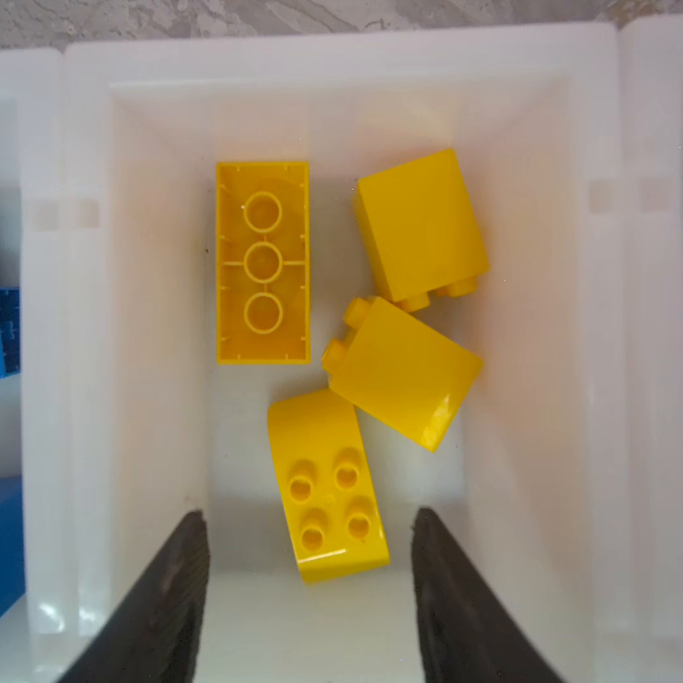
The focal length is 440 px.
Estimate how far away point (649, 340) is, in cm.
9.0
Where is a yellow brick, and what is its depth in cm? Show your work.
Location: (314, 427)
Opposite edges: (281, 495), (369, 474)
Size in the image = √((369 − 281)² + (495 − 474)²) = 90 px
True size ≈ 3.1 cm
Distance from the camera = focal length × true size ÷ size in the image = 440 × 3.1 ÷ 90 = 15.2 cm
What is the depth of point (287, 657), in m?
0.13
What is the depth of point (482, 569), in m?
0.15
